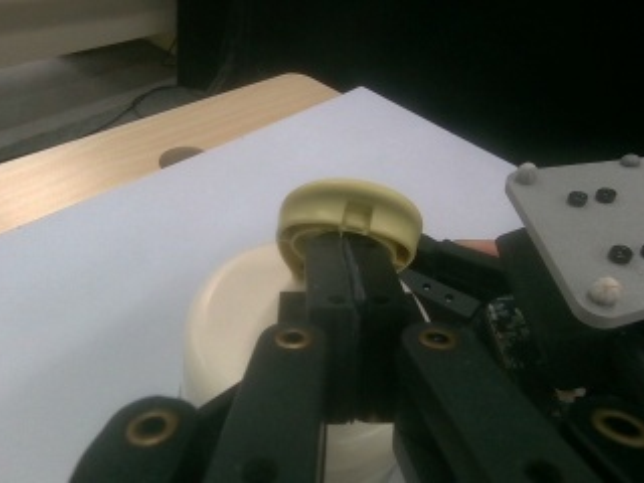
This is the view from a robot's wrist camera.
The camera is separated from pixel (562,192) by 12.0 cm.
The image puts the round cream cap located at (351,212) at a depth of 10.8 cm.
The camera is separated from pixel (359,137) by 44.3 cm.
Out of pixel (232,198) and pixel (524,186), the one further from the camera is pixel (232,198).
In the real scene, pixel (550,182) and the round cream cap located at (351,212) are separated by 5.9 cm, point to point.
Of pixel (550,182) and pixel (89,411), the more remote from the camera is pixel (89,411).
